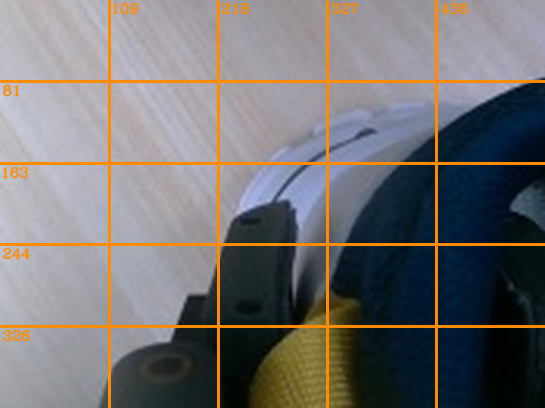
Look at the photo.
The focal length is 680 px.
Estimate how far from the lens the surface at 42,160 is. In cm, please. ~17.8cm
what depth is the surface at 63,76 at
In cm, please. ~17.7cm
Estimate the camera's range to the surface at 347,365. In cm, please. ~7.7cm
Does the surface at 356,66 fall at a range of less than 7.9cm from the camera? no
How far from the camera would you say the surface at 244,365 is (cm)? ~7.8cm
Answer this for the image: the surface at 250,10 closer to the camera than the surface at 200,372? no
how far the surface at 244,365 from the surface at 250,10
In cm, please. ~11.4cm
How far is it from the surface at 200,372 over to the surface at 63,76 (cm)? ~12.7cm
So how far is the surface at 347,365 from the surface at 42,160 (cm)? ~12.5cm
